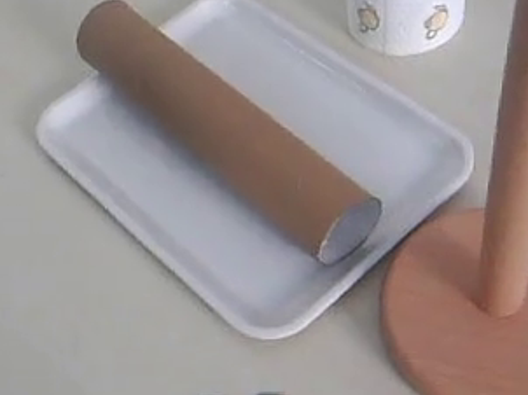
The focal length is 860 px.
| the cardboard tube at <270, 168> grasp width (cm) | 4.7 |
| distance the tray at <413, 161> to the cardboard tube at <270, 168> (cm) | 10.2 |
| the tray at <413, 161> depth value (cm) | 54.9 |
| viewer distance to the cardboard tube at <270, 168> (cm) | 50.6 |
